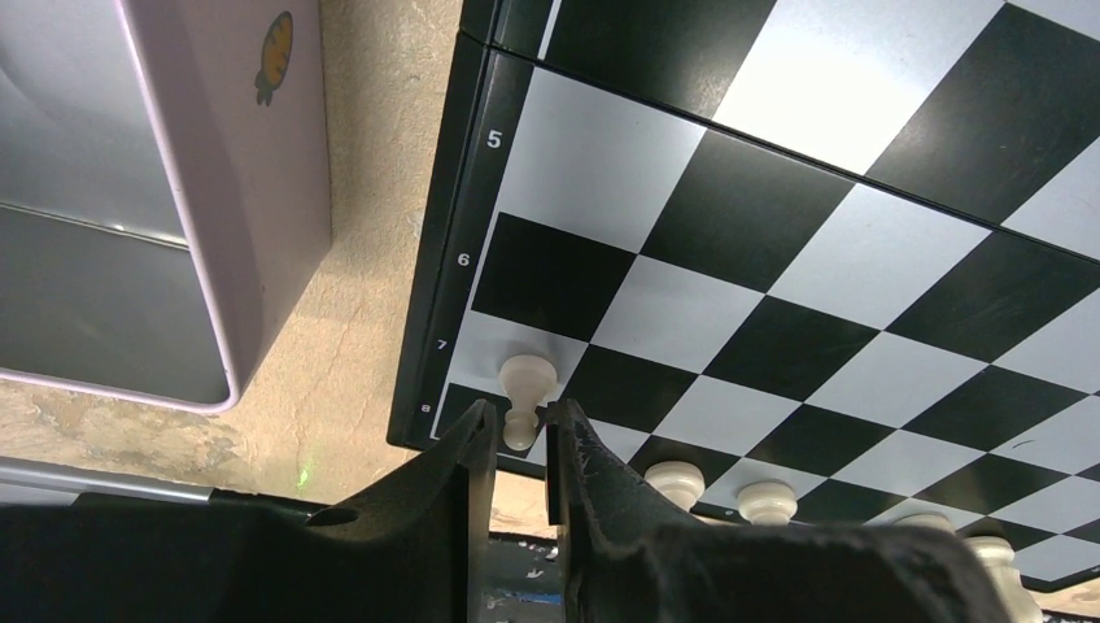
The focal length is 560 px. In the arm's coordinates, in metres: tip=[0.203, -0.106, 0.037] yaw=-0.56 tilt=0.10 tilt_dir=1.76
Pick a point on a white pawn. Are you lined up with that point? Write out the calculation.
White pawn: pixel (528, 375)
Spot straight below the gripper: (529, 411)
Gap right in the picture ≈ -0.001 m
Gap up in the picture ≈ 0.008 m
Picture right, in the arm's axes = (cos(yaw), sin(yaw)) = (cos(-0.56), sin(-0.56)) = (0.847, -0.531)
Picture up, in the arm's axes = (-sin(yaw), cos(yaw)) = (0.531, 0.847)
Move = gap right * picture right + gap up * picture up = -0.001 * (0.847, -0.531) + 0.008 * (0.531, 0.847) = (0.003, 0.007) m
New position = tip + move = (0.203, -0.106) + (0.003, 0.007) = (0.206, -0.099) m
Distance to move = sqrt(0.003^2 + 0.007^2) = 0.008 m
Lined up (within 0.02 m)? 0.008 < 0.02, so yes
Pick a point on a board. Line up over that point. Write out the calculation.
Board: pixel (785, 258)
Spot straight below the gripper: (529, 411)
Gap right in the picture ≈ 0.055 m
Gap up in the picture ≈ 0.048 m
Picture right, in the arm's axes = (cos(yaw), sin(yaw)) = (cos(-0.56), sin(-0.56)) = (0.847, -0.531)
Picture up, in the arm's axes = (-sin(yaw), cos(yaw)) = (0.531, 0.847)
Move = gap right * picture right + gap up * picture up = 0.055 * (0.847, -0.531) + 0.048 * (0.531, 0.847) = (0.072, 0.011) m
New position = tip + move = (0.203, -0.106) + (0.072, 0.011) = (0.275, -0.095) m
Distance to move = sqrt(0.072^2 + 0.011^2) = 0.073 m
Already lined up (within 0.02 m)? 0.073 >= 0.02, so no
